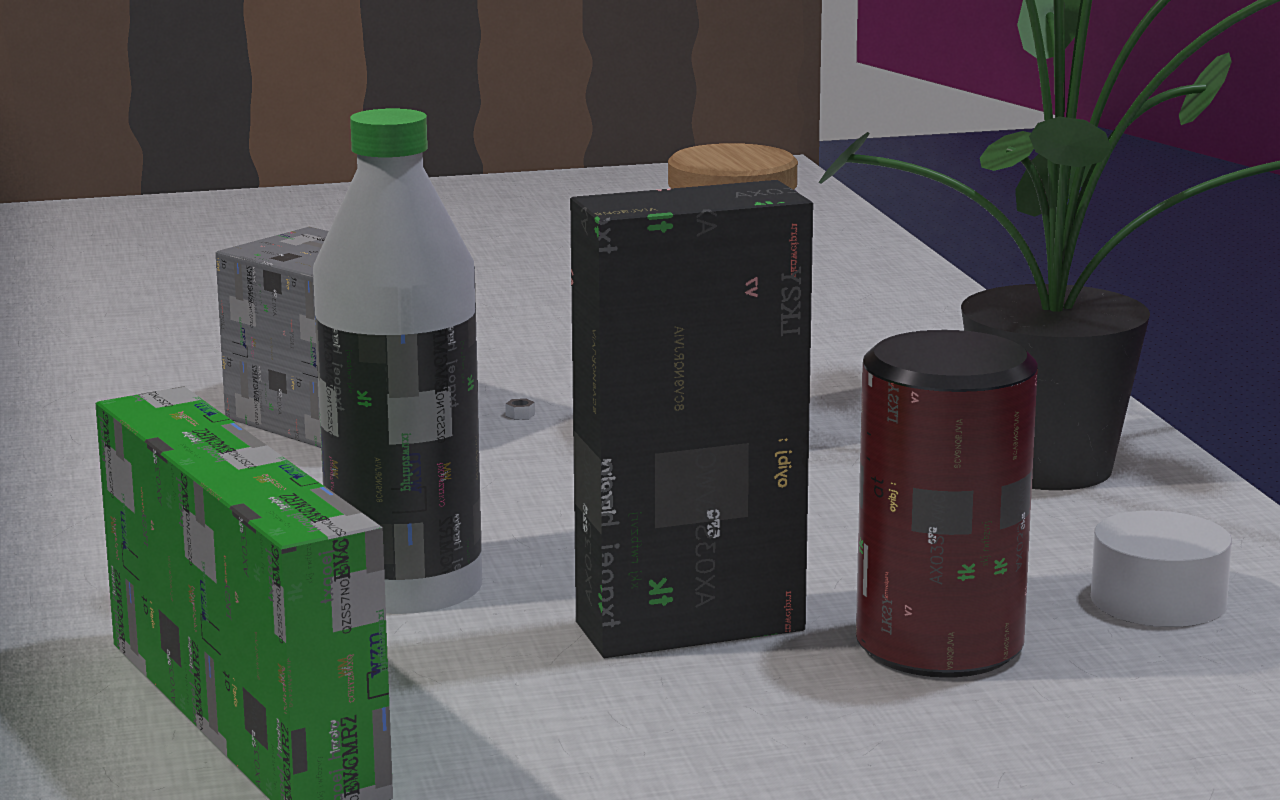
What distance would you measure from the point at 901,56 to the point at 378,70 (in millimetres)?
5023

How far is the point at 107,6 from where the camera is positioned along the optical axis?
1.666 meters

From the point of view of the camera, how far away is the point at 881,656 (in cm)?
98.1

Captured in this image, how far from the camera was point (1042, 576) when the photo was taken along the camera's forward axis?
3.514ft

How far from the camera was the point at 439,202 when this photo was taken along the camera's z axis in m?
1.012

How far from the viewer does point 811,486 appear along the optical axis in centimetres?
117.5

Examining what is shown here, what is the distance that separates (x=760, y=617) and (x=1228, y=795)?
208 mm

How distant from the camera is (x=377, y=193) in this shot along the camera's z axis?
99.7 cm

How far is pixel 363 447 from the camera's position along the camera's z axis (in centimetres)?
101.5

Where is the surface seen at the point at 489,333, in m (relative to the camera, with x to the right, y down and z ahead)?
(-0.083, -0.037, 1.405)

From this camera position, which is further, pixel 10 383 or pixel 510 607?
pixel 10 383

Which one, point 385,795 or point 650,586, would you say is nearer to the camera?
point 385,795

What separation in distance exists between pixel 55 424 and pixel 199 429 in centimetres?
34.4

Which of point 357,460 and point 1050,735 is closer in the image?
point 1050,735

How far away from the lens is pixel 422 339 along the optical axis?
1002 mm

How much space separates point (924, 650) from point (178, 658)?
281 mm

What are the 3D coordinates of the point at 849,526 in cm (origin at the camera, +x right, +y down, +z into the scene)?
(9.3, 5.6, 112.6)

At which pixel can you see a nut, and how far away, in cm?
(520,409), 126.4 cm
